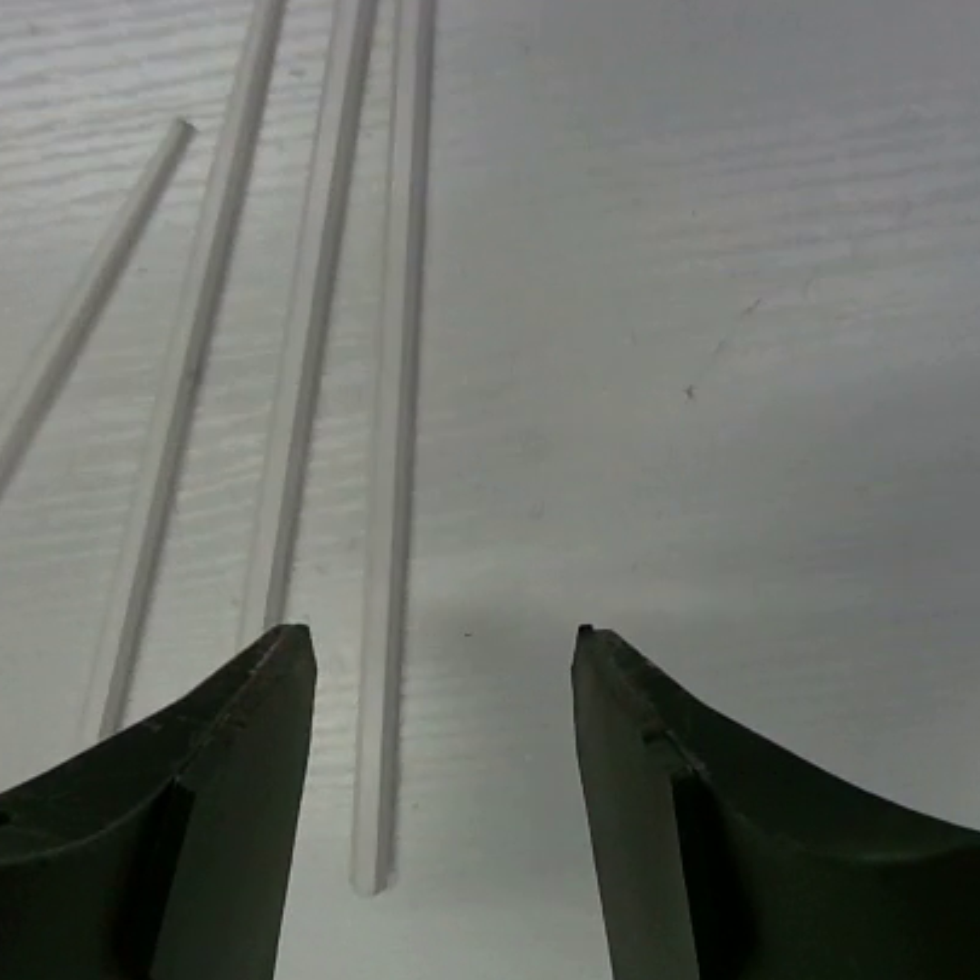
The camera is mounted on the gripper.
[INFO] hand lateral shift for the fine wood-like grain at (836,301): right by 7.0 centimetres
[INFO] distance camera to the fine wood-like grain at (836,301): 16.8 centimetres
